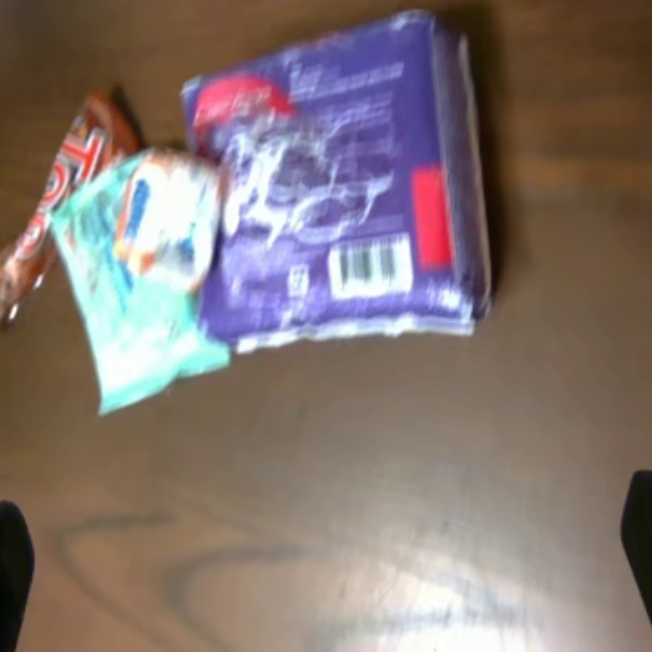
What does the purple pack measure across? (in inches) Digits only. 4.1
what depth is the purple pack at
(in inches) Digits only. 9.4
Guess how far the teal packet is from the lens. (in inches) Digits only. 9.8
